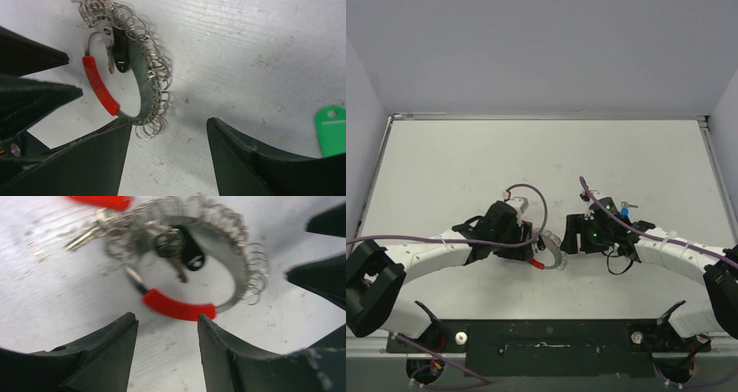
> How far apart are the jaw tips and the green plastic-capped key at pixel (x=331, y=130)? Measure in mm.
124
